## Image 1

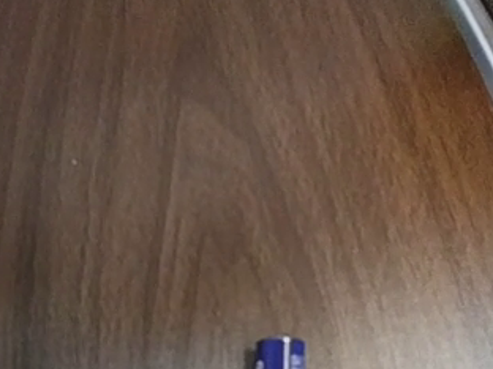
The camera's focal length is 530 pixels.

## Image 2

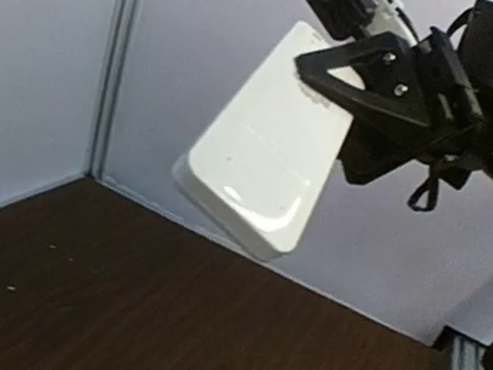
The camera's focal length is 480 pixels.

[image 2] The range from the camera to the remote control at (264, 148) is nineteen centimetres.
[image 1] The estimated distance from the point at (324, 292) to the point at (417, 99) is seven centimetres.
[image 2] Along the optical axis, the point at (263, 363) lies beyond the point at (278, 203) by thirty-six centimetres.
